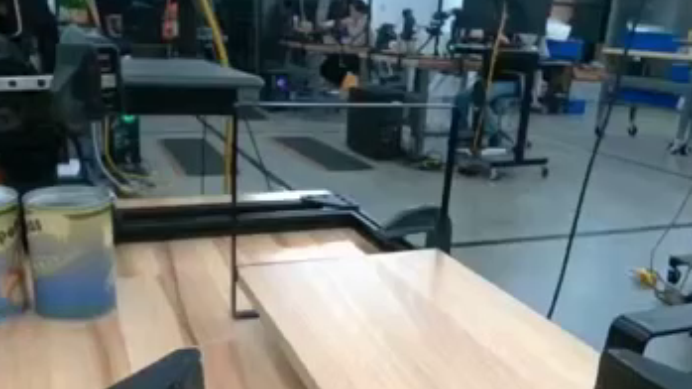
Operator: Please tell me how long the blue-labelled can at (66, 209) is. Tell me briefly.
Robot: I'd say 10.7 centimeters.
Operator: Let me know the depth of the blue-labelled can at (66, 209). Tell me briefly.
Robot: Roughly 50.0 centimeters from the viewpoint.
